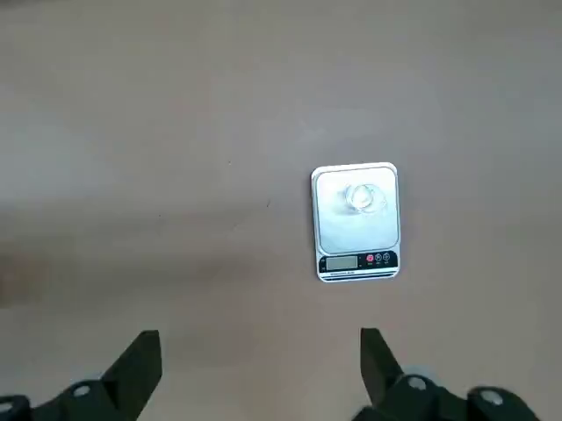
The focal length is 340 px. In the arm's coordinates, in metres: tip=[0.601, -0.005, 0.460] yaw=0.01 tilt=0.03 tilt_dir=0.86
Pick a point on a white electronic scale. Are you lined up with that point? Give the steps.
White electronic scale: at (355, 222)
Going straight down, the gripper lands at: (274, 218)
Error right in the image: about 0.137 m
Error up in the image: about -0.005 m
Image right, in the arm's axes = (cos(yaw), sin(yaw)) = (cos(0.01), sin(0.01)) = (1.000, 0.010)
Image up, in the arm's axes = (-sin(yaw), cos(yaw)) = (-0.010, 1.000)
Move = error right * image right + error up * image up = 0.137 * (1.000, 0.010) + (-0.005) * (-0.010, 1.000) = (0.137, -0.004) m
New position = tip + move = (0.601, -0.005) + (0.137, -0.004) = (0.738, -0.009) m
Length of the move = sqrt(0.137^2 + (-0.004)^2) = 0.137 m
Lined up (within 0.02 m)? 0.137 >= 0.02, so no
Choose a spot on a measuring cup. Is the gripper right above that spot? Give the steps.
Measuring cup: at (360, 196)
Going straight down, the gripper lands at: (274, 218)
Error right in the image: about 0.144 m
Error up in the image: about 0.039 m
Image right, in the arm's axes = (cos(yaw), sin(yaw)) = (cos(0.01), sin(0.01)) = (1.000, 0.010)
Image up, in the arm's axes = (-sin(yaw), cos(yaw)) = (-0.010, 1.000)
Move = error right * image right + error up * image up = 0.144 * (1.000, 0.010) + 0.039 * (-0.010, 1.000) = (0.144, 0.040) m
New position = tip + move = (0.601, -0.005) + (0.144, 0.040) = (0.745, 0.035) m
Length of the move = sqrt(0.144^2 + 0.040^2) = 0.149 m
Lined up (within 0.02 m)? 0.149 >= 0.02, so no
